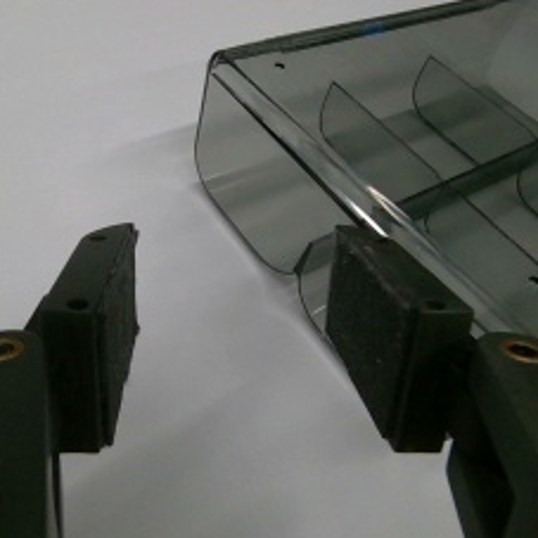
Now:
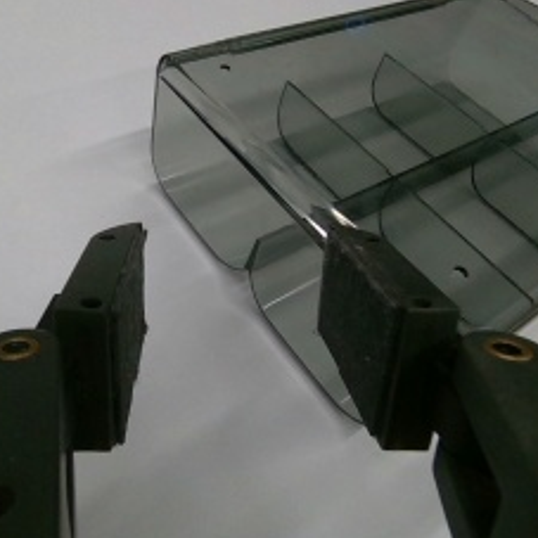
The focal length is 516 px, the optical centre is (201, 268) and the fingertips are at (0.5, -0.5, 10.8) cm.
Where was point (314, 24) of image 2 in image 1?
[362, 24]
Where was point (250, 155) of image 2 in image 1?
[304, 153]
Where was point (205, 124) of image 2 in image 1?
[258, 121]
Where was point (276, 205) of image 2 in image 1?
[333, 205]
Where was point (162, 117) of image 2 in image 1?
[210, 114]
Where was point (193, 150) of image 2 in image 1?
[241, 148]
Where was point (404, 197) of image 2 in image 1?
[455, 201]
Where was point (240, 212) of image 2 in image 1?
[287, 213]
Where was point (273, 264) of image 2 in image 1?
[324, 267]
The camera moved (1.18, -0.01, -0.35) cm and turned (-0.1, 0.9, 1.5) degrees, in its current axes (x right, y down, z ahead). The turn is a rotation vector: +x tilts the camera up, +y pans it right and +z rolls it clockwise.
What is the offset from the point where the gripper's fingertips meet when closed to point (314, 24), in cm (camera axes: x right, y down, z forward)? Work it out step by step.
In image 1: (362, 24)
Lens distortion: small
Corrected for the turn = (362, 24) rotated by (0.1, -0.9, -1.5) degrees = (347, 20)
Shift in x = 347 − 314 = 33 px
Pixels from centre = 347 − 201 = 146 px
Depth = (focal length × move right − pixels from centre × move ahead) ÷ shift = (516 × 1.18 − 146 × (-0.35)) ÷ 33 = (608.88 − (-51.1)) ÷ 33 = 659.98 ÷ 33 = 20.0 cm
Right of the camera = (x − centre x) × depth ÷ focal length = (314 − 201) × 20.0 ÷ 516 = 4.4 cm
Down from the camera = (y − centre y) × depth ÷ focal length = (24 − 268) × 20.0 ÷ 516 = -9.5 cm
Offset = (right, down, depth) − fingertips = (4.4, -9.5, 20.0) − (0.5, -0.5, 10.8) = (3.9, -9.0, 9.2) cm
Is that point where the fingertips would close? no
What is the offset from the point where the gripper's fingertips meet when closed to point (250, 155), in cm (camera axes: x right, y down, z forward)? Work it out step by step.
In image 1: (304, 153)
Lens distortion: small
Corrected for the turn = (304, 153) rotated by (0.1, -0.9, -1.5) degrees = (293, 150)
Shift in x = 293 − 250 = 43 px
Pixels from centre = 293 − 201 = 92 px
Depth = (focal length × move right − pixels from centre × move ahead) ÷ shift = (516 × 1.18 − 92 × (-0.35)) ÷ 43 = (608.88 − (-32.2)) ÷ 43 = 641.08 ÷ 43 = 14.9 cm
Right of the camera = (x − centre x) × depth ÷ focal length = (250 − 201) × 14.9 ÷ 516 = 1.4 cm
Down from the camera = (y − centre y) × depth ÷ focal length = (155 − 268) × 14.9 ÷ 516 = -3.3 cm
Offset = (right, down, depth) − fingertips = (1.4, -3.3, 14.9) − (0.5, -0.5, 10.8) = (0.9, -2.8, 4.1) cm
Is that point where the fingertips would close? no
